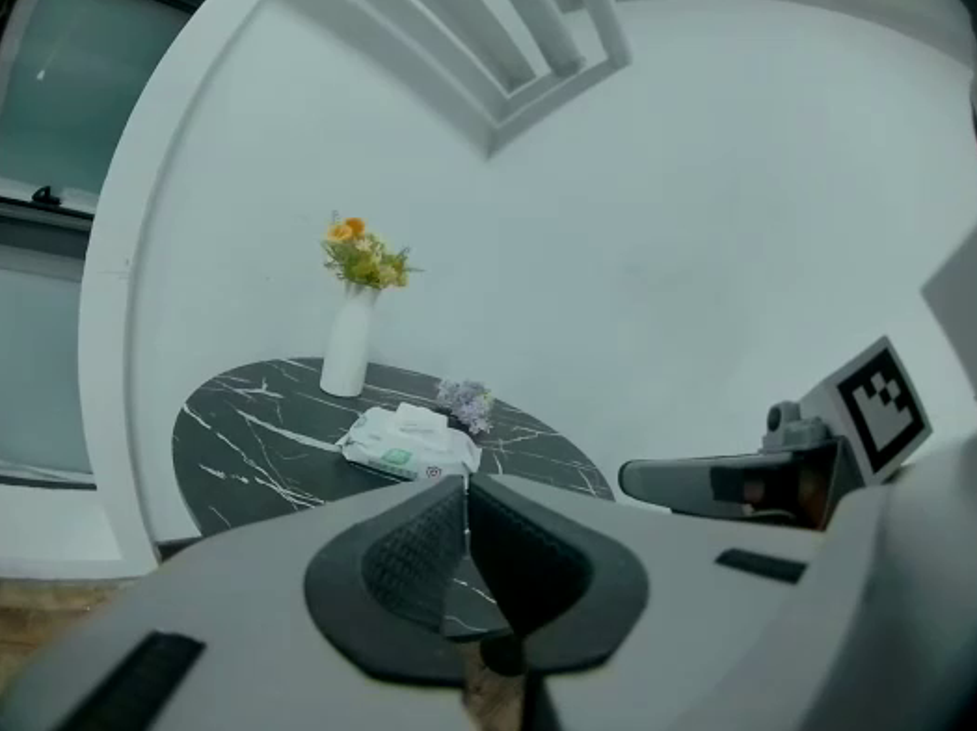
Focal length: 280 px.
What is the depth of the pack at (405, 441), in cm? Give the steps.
Actual size ≈ 19.0 cm
Endpoints: (352, 426), (479, 462)
Apparent size = sqrt((479 - 352)^2 + (462 - 426)^2) = 132 px
Distance = focal length * actual size / apparent size = 280 * 19.0 / 132 = 40.3 cm
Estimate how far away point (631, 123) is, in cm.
68.4
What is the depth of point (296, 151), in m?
0.55
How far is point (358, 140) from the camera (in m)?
0.65
